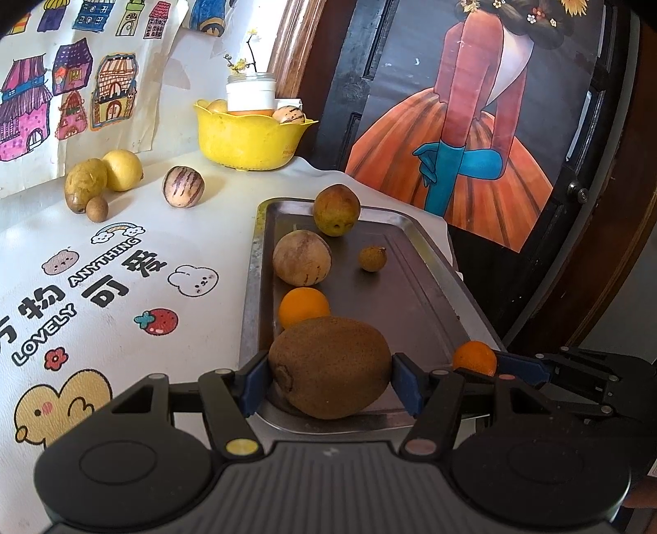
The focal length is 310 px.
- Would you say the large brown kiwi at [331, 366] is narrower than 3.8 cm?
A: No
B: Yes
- A
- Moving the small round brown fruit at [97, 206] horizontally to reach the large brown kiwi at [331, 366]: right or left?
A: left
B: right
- B
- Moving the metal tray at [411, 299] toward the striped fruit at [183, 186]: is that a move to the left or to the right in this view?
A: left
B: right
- A
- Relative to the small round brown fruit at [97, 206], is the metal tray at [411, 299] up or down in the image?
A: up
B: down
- B
